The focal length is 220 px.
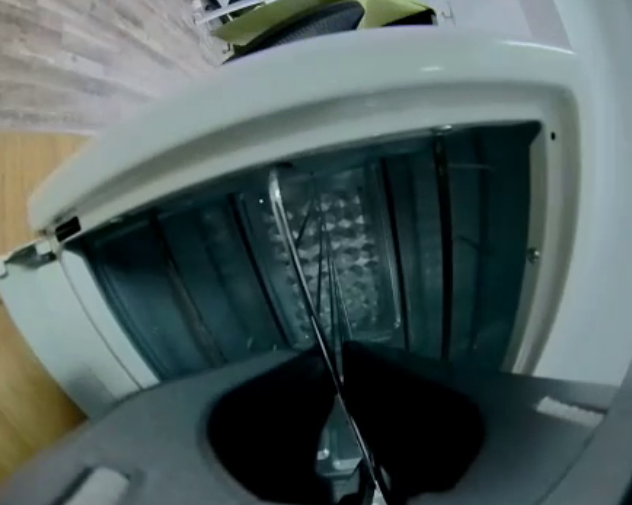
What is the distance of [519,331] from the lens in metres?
0.089

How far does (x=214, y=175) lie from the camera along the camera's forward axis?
78 millimetres

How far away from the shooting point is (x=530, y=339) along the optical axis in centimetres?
8.3

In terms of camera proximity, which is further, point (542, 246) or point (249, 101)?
point (542, 246)

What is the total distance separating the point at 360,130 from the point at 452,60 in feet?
0.104

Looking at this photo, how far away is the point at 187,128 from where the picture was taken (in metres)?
0.050

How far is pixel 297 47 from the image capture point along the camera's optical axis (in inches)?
1.60

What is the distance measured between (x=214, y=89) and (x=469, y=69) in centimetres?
6.7

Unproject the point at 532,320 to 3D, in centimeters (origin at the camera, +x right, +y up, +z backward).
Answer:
(10.8, -3.7, -8.0)

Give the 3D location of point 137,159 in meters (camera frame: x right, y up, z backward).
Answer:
(-0.054, 0.027, -0.054)

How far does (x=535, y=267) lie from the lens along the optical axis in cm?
7.3

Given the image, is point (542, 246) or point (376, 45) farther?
point (542, 246)

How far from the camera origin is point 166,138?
2.03 inches

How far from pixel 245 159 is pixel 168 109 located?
2.9cm

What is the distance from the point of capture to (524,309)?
3.27 inches

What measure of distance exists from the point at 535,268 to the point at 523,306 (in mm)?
24

